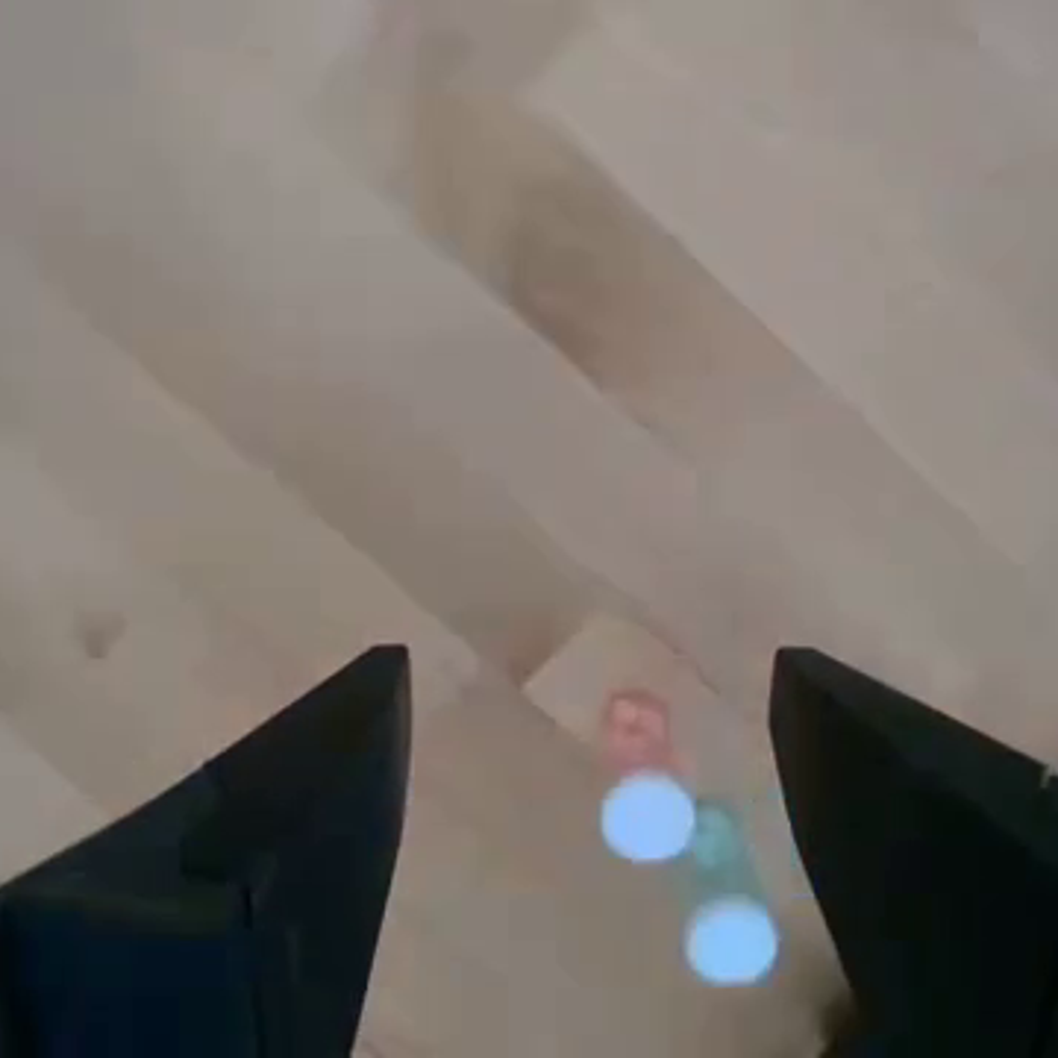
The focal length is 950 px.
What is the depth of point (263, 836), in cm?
6.2
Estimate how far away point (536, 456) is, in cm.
30.4
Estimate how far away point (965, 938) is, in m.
0.07
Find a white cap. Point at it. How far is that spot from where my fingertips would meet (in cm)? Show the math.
Where the fingertips would meet: at (601, 682), depth ≈ 10.9 cm
White cap: at (648, 812), depth ≈ 27.0 cm
Forward = object depth − fingertip depth = 27.0 − 10.9 = 16.1 cm
Right of the fingertips ≈ 2.9 cm
Down from the fingertips ≈ 6.5 cm
Total distance = √(forward² + right² + down²) = √(16.1² + 2.9² + 6.5²) = 17.6 cm
